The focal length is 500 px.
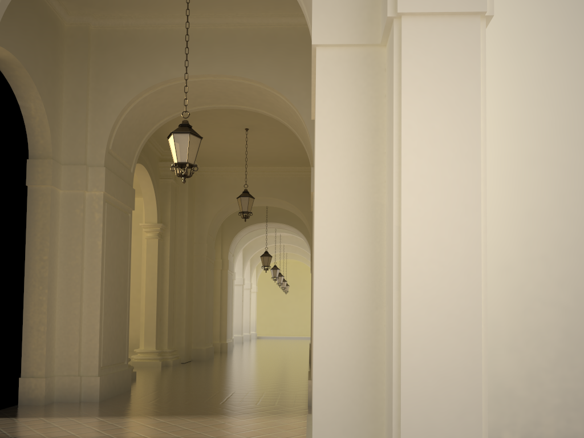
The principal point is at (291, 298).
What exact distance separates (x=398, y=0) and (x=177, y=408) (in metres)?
6.32

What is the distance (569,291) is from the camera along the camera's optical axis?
5.18 metres

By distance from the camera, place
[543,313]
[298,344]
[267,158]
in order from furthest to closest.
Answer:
[298,344] > [267,158] > [543,313]

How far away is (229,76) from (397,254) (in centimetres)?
649

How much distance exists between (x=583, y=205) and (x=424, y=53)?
2808 mm

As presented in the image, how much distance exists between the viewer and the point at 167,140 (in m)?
14.5

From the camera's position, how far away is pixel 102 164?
8607mm

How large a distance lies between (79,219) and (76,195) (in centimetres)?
42

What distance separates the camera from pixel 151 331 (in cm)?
1488

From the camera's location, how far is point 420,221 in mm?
3467

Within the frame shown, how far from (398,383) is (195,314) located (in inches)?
556

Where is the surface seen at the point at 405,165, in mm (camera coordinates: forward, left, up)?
(3488, -791, 929)

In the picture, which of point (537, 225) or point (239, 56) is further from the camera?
point (239, 56)

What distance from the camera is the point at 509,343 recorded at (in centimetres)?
517

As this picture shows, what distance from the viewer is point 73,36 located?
8622 mm

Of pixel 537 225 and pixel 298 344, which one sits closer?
pixel 537 225

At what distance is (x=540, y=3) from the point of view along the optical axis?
5320 mm

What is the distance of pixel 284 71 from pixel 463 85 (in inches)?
227

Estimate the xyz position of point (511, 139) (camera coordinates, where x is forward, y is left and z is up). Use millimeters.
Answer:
(5267, -2312, 1679)

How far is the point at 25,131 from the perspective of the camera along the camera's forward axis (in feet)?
26.7

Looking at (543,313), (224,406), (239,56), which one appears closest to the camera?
(543,313)

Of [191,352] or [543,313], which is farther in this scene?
[191,352]

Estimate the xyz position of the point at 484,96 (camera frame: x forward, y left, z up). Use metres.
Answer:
(3.53, -1.36, 1.43)
